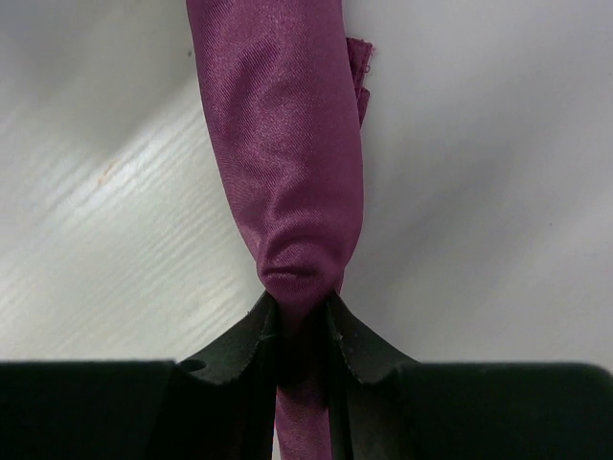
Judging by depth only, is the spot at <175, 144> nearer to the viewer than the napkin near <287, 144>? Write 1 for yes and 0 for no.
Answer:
0
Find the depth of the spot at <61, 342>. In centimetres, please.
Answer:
15.6 cm
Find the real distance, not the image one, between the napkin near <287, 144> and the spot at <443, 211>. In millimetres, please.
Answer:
73 mm
